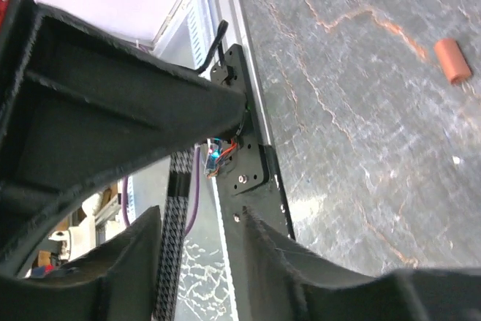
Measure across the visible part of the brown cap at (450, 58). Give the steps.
True span ≈ 3.3 cm
Edge pixels: (441, 39), (462, 81)
Span in the image = √((462 - 441)² + (81 - 39)²) = 47 px
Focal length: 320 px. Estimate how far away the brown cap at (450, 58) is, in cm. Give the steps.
Depth = focal length × true span / span in the image = 320 × 3.3 / 47 = 22.5 cm
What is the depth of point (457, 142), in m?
0.22
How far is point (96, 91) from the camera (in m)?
0.12
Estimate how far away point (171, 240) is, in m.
0.11
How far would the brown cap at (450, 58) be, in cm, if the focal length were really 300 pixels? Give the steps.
Depth = focal length × true span / span in the image = 300 × 3.3 / 47 = 21.1 cm
